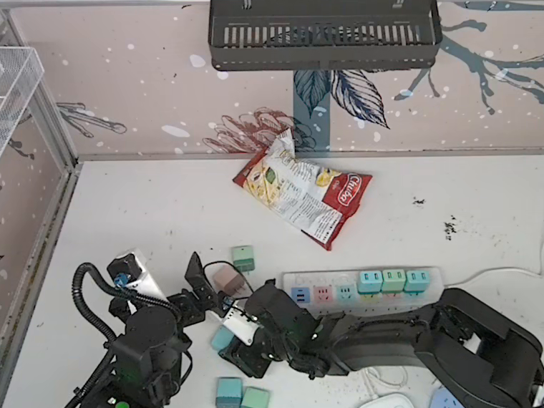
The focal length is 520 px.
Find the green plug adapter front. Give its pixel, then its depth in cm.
(255, 402), 84.9 cm
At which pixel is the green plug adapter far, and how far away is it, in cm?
(243, 256), 103.7 cm
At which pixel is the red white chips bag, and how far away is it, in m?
(321, 202), 1.086 m
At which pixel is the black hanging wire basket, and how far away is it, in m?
(391, 28), 0.954 m
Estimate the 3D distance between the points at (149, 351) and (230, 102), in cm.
71.0
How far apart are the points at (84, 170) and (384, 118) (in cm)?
71.9
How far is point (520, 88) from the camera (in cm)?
114.1
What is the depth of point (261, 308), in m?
0.743
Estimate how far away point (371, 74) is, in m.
1.122
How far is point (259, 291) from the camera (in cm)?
79.0
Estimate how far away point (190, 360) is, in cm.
72.9
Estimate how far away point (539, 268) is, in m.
1.031
